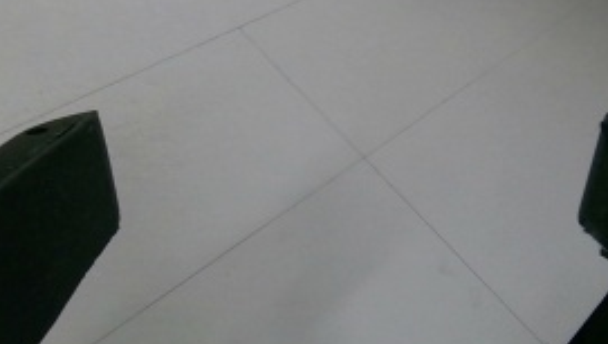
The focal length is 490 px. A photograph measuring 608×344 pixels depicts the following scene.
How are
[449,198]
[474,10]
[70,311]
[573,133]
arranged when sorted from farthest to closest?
[474,10]
[573,133]
[449,198]
[70,311]

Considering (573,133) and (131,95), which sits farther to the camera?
(573,133)

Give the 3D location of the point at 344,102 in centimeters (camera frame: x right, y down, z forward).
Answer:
(1.9, -3.3, 22.9)

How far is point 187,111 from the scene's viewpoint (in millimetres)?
213

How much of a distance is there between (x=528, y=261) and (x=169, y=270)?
0.144 metres

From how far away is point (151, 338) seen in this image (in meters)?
0.164

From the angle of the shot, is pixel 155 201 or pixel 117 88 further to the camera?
pixel 117 88

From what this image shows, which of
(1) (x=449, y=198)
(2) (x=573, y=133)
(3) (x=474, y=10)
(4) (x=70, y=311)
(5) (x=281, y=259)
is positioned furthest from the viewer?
(3) (x=474, y=10)

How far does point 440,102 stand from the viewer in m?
0.238

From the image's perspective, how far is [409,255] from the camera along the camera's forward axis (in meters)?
0.194

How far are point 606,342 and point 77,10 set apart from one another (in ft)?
0.902

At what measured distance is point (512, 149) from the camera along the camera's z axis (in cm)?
23.0

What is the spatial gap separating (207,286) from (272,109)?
0.085 meters

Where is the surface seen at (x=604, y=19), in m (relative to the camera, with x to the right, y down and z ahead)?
(0.184, -0.093, 0.293)

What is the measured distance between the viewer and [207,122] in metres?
0.212

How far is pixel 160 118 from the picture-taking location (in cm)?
20.9

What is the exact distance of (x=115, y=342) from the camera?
161 millimetres

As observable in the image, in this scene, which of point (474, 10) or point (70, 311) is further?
point (474, 10)

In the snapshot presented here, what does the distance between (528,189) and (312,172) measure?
0.099 meters

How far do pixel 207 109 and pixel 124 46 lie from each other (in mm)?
52

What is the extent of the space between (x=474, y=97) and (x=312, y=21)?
0.300 feet

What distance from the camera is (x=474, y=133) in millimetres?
231

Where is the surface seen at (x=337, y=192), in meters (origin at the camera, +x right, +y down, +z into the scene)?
(0.014, 0.008, 0.204)
